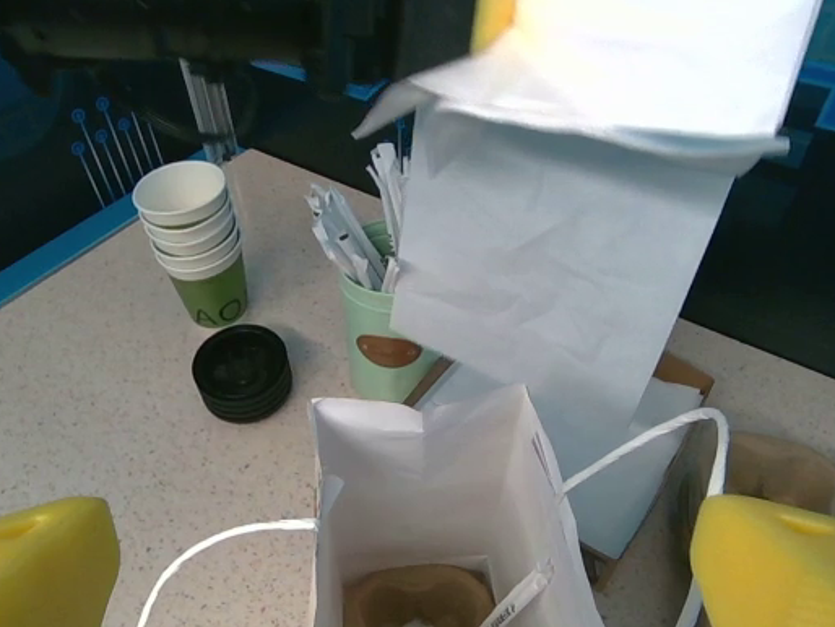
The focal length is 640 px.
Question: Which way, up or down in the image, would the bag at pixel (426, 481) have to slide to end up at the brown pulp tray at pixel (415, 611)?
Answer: down

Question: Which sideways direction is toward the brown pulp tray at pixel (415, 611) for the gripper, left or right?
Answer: right

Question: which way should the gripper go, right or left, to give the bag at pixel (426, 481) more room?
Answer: left

